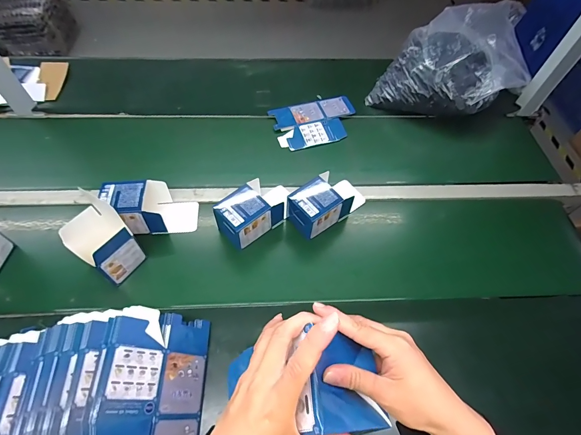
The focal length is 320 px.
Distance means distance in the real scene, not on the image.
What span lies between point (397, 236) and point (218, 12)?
7.631ft

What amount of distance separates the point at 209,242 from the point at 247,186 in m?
0.154

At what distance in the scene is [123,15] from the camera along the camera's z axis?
2126 millimetres

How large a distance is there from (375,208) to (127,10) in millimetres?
2346

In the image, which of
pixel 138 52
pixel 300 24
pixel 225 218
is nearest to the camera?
pixel 225 218

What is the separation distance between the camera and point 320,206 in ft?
2.123

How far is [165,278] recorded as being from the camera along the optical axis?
0.670 metres

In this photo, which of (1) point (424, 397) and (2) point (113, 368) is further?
(2) point (113, 368)

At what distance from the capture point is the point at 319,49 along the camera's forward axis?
8.363 ft

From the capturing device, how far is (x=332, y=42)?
2514mm

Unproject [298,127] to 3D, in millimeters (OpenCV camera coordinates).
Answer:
(23, -241, 852)

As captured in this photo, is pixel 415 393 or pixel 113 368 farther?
pixel 113 368

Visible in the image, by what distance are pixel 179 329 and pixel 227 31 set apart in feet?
8.123

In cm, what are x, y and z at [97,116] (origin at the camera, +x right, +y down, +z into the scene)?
(-51.1, -26.8, 84.5)

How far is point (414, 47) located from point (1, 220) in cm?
106.1

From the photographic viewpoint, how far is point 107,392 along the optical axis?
16.43 inches

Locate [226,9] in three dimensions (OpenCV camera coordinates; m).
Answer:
(-0.465, -1.510, 2.312)

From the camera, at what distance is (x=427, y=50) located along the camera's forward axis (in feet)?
2.697

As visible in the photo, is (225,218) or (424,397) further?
(225,218)

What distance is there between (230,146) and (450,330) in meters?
0.641

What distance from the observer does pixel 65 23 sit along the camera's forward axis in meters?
1.901

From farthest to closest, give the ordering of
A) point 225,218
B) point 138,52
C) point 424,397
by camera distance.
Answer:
point 138,52, point 225,218, point 424,397

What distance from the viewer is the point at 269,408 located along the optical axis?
0.726 ft
